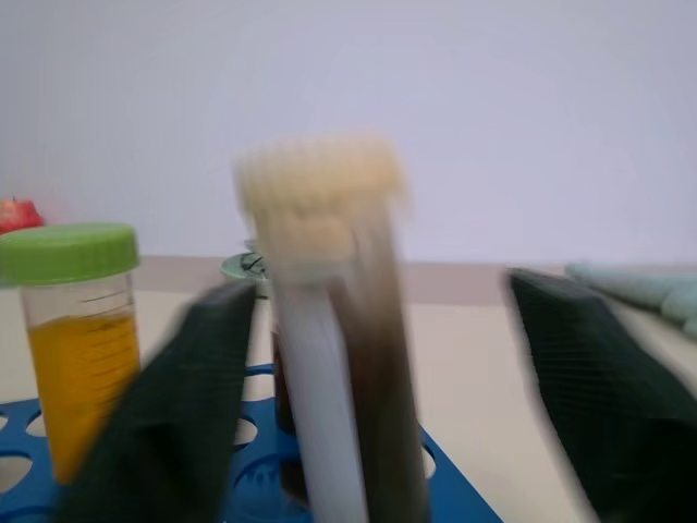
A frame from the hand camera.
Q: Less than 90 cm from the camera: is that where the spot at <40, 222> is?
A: Yes
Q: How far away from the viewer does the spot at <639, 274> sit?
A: About 42.4 cm
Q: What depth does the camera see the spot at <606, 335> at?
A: About 6.8 cm
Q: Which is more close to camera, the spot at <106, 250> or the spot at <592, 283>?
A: The spot at <106, 250>
